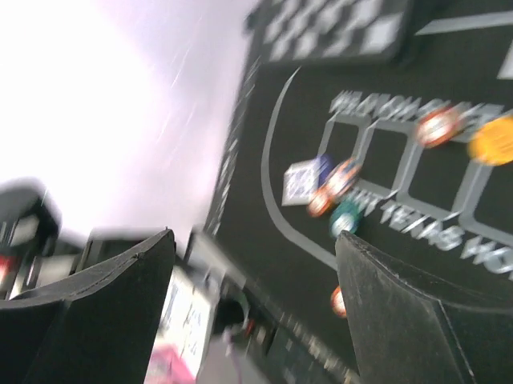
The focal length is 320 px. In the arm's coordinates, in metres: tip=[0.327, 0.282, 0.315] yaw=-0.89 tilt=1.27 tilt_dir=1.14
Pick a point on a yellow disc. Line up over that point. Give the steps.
Yellow disc: pixel (490, 146)
Spot straight below the gripper: (490, 242)
Gap right in the picture ≈ 0.012 m
Gap up in the picture ≈ 0.099 m
Picture right, in the arm's axes = (cos(yaw), sin(yaw)) = (cos(-0.89), sin(-0.89)) = (0.629, -0.777)
Picture up, in the arm's axes = (-sin(yaw), cos(yaw)) = (0.777, 0.629)
Move = gap right · picture right + gap up · picture up = 0.012 · (0.629, -0.777) + 0.099 · (0.777, 0.629) = (0.084, 0.053) m
Goal = tip + move = (0.327, 0.282) + (0.084, 0.053) = (0.411, 0.335) m
Distance to move = √(0.084² + 0.053²) = 0.099 m
Lined up to begin with (within 0.02 m)? 0.099 ≥ 0.02, so no
